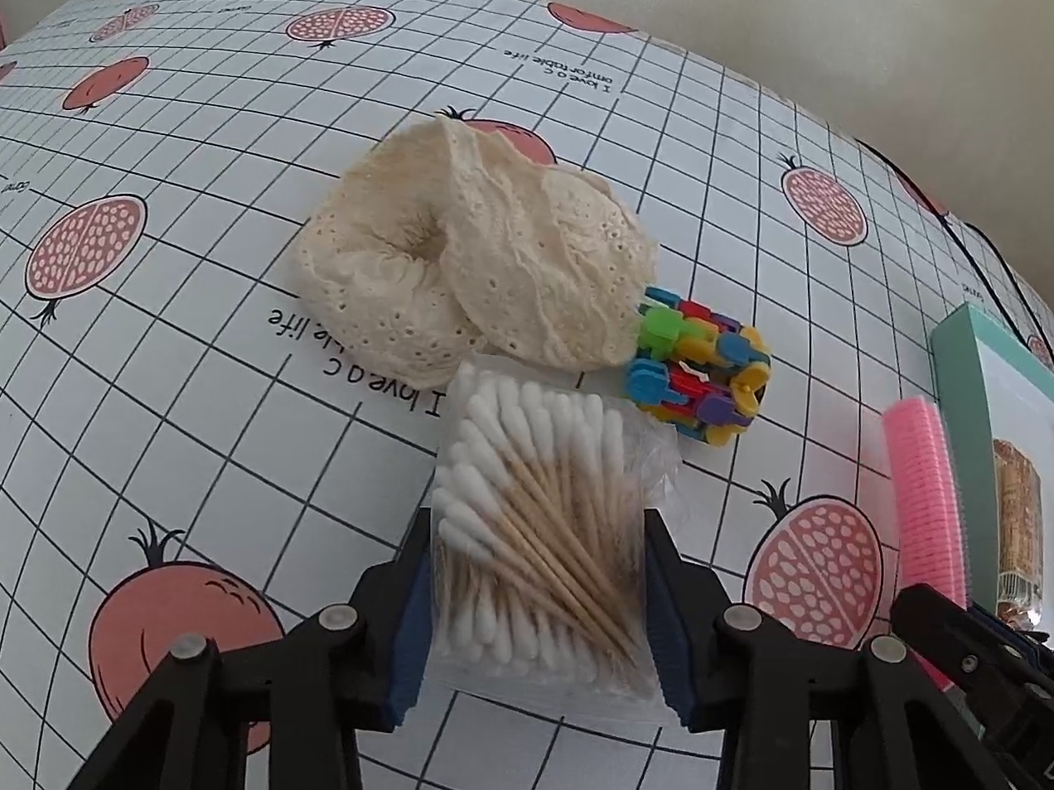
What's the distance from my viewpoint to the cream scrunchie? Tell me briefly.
Around 13.8 cm.
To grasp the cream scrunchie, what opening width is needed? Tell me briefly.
I'd estimate 7.4 cm.
